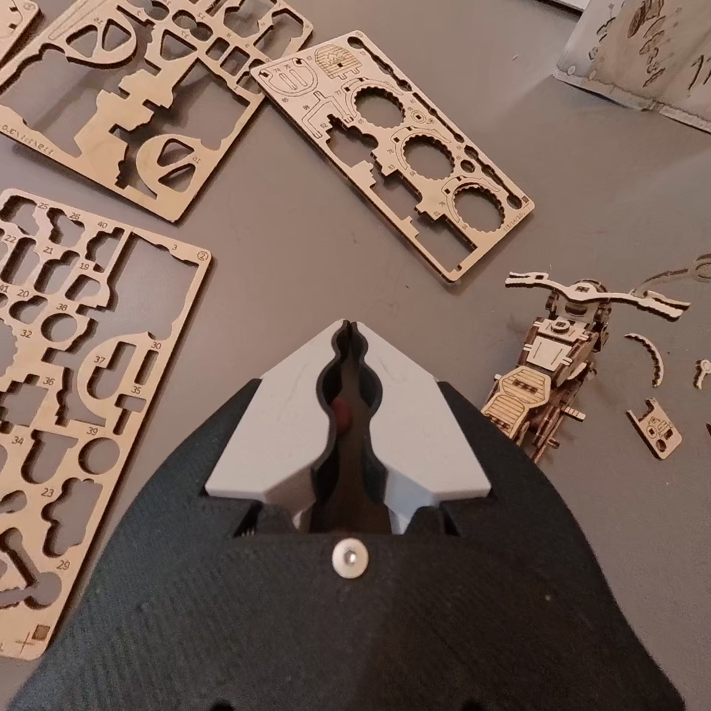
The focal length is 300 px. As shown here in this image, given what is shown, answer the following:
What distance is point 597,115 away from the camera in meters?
0.23

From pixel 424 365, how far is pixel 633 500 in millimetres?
138

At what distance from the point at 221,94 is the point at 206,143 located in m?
0.03

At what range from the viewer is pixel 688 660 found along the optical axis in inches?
5.90

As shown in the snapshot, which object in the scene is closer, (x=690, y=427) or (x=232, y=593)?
(x=232, y=593)

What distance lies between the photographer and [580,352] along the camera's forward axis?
0.12 meters

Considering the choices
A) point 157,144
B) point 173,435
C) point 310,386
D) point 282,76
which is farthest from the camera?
point 282,76

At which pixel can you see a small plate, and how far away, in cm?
(654,427), 17.4 cm

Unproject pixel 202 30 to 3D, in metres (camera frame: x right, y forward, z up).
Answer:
(-0.089, 0.172, 0.187)

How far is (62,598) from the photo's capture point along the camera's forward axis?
0.350 ft

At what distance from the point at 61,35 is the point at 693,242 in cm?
40.2

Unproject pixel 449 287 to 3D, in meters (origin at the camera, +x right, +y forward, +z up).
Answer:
(0.054, 0.171, 0.039)

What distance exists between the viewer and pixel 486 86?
0.21m

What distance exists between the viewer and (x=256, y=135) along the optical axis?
0.17m

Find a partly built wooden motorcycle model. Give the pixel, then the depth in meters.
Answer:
[554,369], 0.124 meters

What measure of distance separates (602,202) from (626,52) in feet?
0.34

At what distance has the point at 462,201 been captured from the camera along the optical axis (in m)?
0.19

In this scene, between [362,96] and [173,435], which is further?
[362,96]

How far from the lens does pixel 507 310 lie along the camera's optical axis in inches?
6.93
